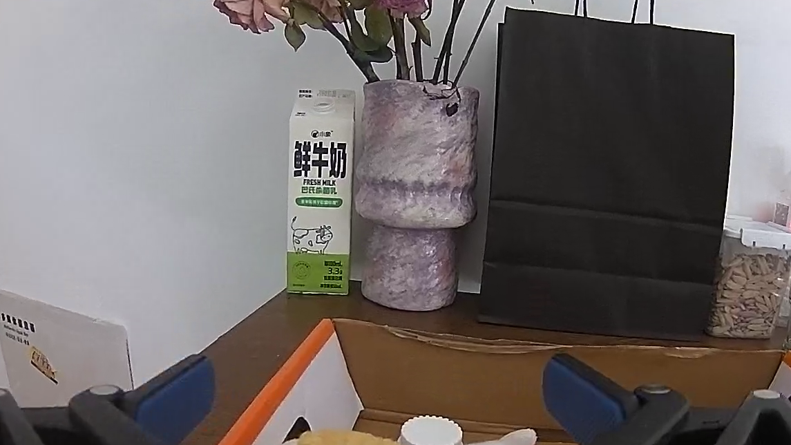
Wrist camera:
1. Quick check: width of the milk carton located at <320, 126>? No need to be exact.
~0.07 m
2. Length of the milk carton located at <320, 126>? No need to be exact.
~0.23 m
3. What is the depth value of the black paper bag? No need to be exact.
~0.48 m
